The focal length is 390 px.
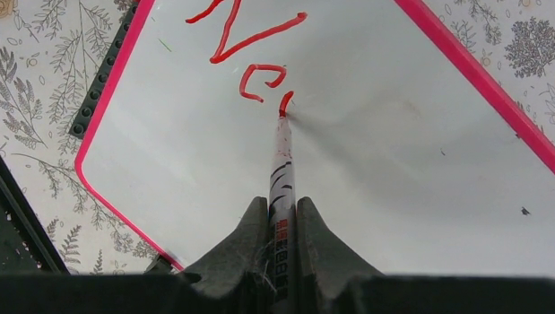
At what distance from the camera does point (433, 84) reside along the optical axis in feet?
0.497

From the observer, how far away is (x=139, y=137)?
0.826 feet

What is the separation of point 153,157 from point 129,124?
2.7cm

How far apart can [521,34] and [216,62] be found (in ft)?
1.110

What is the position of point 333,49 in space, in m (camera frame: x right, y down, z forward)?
(0.023, -0.045, 0.163)

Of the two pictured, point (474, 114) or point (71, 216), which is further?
point (71, 216)

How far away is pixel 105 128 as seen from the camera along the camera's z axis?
0.857 feet

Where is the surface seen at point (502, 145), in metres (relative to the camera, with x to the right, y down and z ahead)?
(0.091, -0.005, 0.154)

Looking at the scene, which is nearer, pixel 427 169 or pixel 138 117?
pixel 427 169

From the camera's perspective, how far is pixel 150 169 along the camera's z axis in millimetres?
267

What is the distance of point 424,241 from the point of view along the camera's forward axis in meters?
0.207

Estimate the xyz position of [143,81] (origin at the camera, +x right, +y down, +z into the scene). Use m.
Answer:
(-0.076, -0.043, 0.220)

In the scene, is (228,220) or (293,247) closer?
(293,247)

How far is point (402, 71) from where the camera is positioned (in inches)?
6.09

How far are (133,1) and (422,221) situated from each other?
0.977 feet

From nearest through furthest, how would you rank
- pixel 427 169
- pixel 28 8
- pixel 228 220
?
1. pixel 427 169
2. pixel 228 220
3. pixel 28 8

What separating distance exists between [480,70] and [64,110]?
329 mm

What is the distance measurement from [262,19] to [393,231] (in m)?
0.130

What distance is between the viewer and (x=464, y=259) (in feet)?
0.659

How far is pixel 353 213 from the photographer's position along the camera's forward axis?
216 mm

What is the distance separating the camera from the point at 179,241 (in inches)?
12.21

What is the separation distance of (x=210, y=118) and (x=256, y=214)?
11.2 centimetres

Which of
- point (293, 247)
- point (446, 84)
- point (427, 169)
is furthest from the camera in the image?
point (427, 169)
